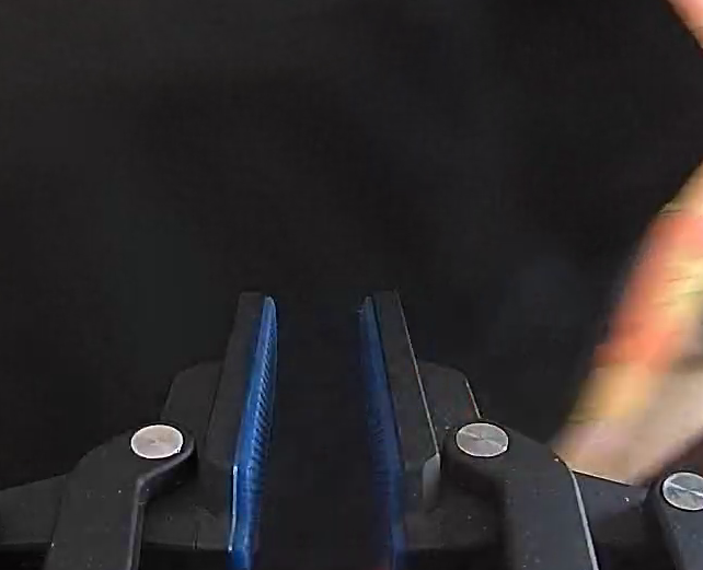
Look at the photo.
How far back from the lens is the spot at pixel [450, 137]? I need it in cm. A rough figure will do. Roughly 23 centimetres.
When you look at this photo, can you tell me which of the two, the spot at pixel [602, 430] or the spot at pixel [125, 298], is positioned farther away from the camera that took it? The spot at pixel [602, 430].
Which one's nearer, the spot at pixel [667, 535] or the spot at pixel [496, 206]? The spot at pixel [667, 535].
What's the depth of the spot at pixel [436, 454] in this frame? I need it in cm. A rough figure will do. Roughly 8 centimetres.
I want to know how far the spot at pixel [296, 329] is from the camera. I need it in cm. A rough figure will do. Roughly 19 centimetres.
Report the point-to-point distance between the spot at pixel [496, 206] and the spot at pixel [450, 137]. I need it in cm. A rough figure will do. Roughly 3 centimetres.
